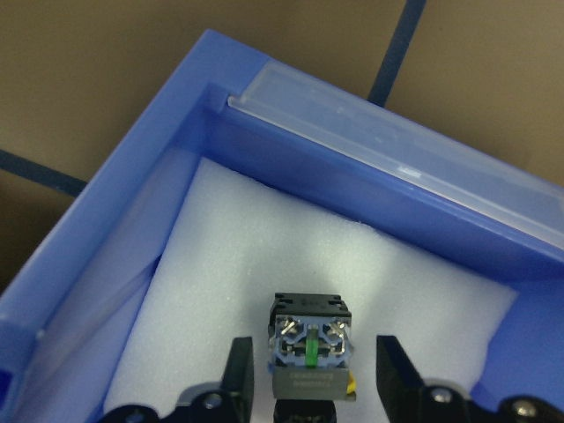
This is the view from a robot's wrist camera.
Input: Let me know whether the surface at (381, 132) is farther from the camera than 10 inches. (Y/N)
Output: N
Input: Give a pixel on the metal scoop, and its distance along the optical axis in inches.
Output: I don't see the metal scoop anywhere in the frame.
